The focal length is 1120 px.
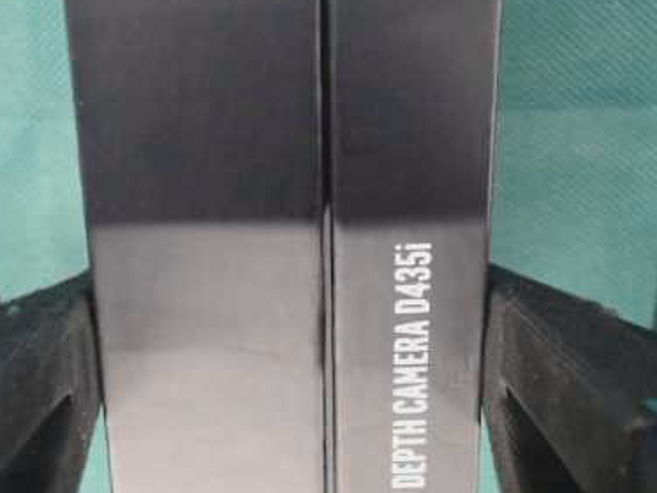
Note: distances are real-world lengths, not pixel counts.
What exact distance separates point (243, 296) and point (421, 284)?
0.078 ft

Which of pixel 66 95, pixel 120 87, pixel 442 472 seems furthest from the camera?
pixel 66 95

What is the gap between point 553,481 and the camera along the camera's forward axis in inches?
5.34

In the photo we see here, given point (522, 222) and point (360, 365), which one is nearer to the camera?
point (360, 365)

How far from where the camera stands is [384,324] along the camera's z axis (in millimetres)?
153

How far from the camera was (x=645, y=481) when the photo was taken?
3.97 inches

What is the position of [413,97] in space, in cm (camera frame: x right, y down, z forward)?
(1.1, -1.9, 14.3)

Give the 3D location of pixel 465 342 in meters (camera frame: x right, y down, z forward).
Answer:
(0.019, 0.013, 0.154)

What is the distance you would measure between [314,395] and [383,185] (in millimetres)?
31

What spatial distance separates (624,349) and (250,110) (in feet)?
0.18

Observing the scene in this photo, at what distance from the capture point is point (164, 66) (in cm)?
14.0

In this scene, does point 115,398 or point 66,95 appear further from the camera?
point 66,95

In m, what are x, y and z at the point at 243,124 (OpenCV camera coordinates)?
(-0.011, -0.016, 0.143)

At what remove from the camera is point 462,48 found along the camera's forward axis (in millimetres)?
141

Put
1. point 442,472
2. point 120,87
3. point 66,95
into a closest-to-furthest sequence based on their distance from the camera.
point 120,87
point 442,472
point 66,95

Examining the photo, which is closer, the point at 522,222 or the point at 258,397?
the point at 258,397

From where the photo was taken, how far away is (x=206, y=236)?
0.15m

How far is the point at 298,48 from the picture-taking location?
140 millimetres

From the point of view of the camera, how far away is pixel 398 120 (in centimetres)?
14.4

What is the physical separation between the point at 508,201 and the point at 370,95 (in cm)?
10.2

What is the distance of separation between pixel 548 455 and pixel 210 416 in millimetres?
47

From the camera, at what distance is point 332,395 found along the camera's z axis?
15.6cm
